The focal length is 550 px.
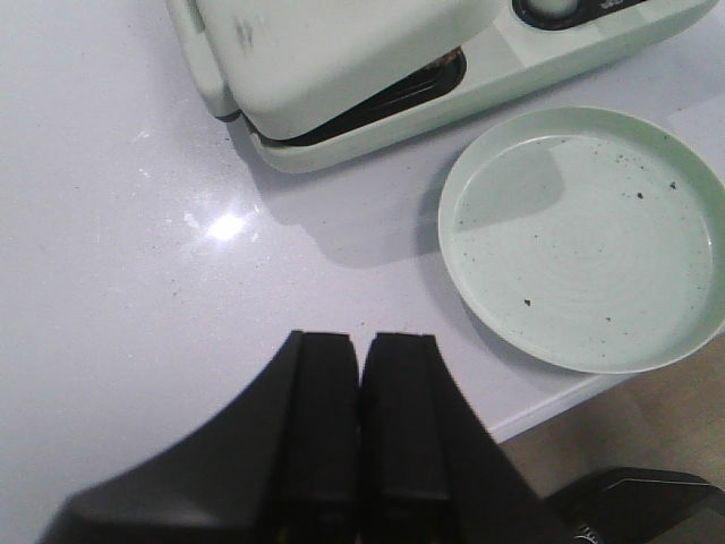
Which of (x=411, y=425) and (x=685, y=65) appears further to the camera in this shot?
(x=685, y=65)

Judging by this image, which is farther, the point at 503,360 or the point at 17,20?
the point at 17,20

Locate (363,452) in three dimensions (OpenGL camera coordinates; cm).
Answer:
(0.0, -3.2, -8.6)

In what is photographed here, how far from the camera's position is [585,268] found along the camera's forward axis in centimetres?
35.6

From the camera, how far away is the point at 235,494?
0.063 meters

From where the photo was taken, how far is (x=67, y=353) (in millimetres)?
358

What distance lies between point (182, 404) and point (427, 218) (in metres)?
0.198

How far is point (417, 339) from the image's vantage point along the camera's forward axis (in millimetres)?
109

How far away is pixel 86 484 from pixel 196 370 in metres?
0.087

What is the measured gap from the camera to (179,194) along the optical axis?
40.2 cm

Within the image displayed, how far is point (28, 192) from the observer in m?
0.410

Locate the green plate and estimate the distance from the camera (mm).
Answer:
(583, 232), 366 mm

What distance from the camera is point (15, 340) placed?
363mm

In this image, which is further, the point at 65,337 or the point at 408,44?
the point at 65,337

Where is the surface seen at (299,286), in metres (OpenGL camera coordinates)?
(-0.042, -0.026, -0.369)

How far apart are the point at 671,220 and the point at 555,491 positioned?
2.710 feet

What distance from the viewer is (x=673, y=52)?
16.81 inches

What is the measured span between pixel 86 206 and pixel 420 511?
396 mm
